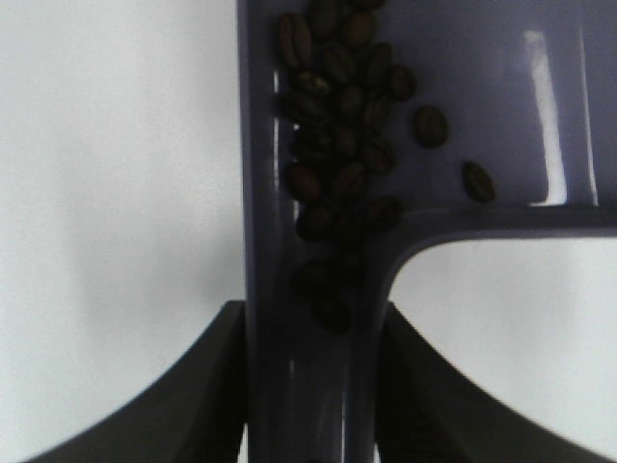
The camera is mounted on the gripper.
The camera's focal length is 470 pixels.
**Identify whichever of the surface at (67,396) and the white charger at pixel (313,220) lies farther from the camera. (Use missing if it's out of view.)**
missing

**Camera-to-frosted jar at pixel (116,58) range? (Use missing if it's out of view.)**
missing

**Give a pixel on any coffee beans, and its distance along the optical axis in millimeters. (Use missing if it's out of view.)**
(338,145), 113 mm

